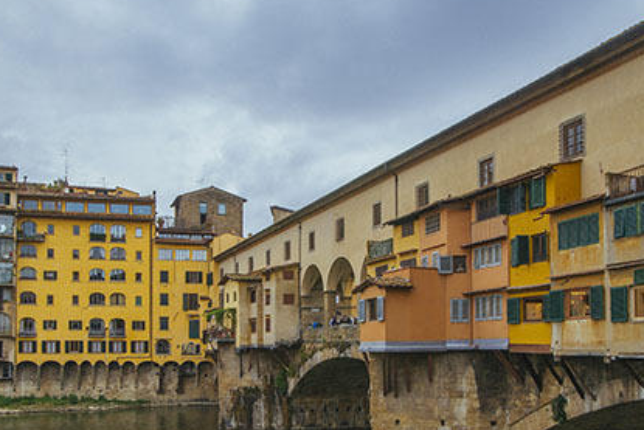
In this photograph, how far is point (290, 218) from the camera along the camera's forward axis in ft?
152

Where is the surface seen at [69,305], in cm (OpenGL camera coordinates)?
(-2390, -862, -6564)

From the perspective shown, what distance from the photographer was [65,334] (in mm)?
64833

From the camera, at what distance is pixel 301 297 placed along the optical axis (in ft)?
145

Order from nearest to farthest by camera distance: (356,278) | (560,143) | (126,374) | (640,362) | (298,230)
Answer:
(640,362) < (560,143) < (356,278) < (298,230) < (126,374)

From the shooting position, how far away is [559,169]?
21.7m

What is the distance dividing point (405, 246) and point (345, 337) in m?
10.2

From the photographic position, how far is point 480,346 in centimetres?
2379

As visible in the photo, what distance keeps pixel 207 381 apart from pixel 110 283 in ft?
44.3

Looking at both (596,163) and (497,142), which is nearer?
(596,163)

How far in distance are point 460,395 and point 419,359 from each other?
196 centimetres

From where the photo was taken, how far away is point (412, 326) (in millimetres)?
24852

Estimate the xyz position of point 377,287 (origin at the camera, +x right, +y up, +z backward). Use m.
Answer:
(2.05, -2.72, -25.59)

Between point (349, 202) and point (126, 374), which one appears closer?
point (349, 202)

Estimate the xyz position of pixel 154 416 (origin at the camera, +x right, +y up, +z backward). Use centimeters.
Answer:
(-1404, -1696, -5722)

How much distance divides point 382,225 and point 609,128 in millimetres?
13972

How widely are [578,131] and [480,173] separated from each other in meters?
4.98

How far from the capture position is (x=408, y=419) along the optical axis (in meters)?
25.1

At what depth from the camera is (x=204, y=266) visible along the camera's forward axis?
232 ft

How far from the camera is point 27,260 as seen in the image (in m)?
65.0

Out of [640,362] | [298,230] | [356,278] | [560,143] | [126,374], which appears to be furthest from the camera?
[126,374]

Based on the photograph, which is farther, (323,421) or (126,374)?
(126,374)

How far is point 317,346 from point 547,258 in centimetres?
2065
